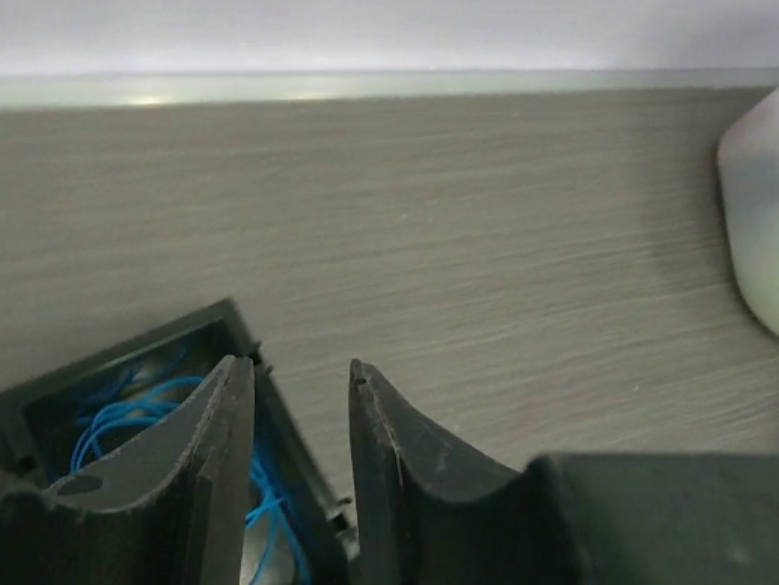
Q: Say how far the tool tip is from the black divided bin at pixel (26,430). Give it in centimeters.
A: 16.6 cm.
